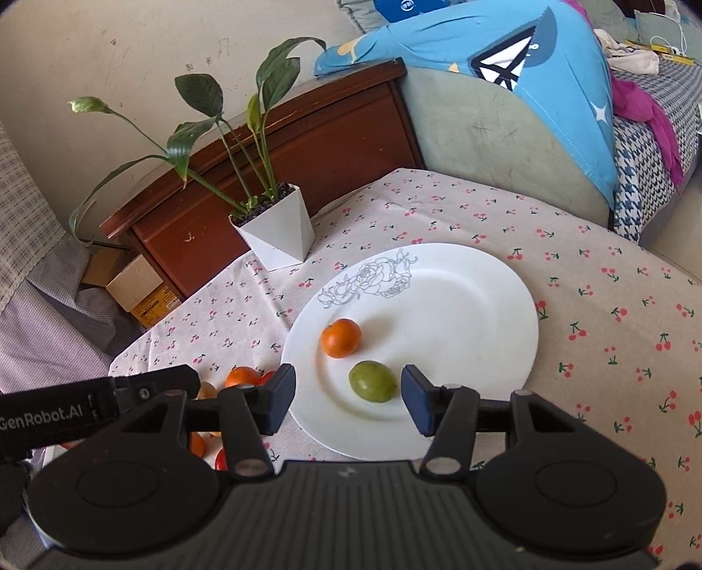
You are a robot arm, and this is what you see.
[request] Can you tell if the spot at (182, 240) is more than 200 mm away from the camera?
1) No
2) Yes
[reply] 2
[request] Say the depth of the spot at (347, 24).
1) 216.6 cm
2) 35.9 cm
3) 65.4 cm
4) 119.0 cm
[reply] 3
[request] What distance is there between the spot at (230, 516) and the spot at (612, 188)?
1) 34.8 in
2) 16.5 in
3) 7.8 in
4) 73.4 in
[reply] 2
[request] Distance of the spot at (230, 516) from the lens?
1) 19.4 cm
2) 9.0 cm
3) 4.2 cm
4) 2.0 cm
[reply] 3
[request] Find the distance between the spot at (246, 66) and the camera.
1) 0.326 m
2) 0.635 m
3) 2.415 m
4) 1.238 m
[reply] 2
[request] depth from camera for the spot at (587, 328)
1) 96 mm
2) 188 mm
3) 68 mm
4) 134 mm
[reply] 2
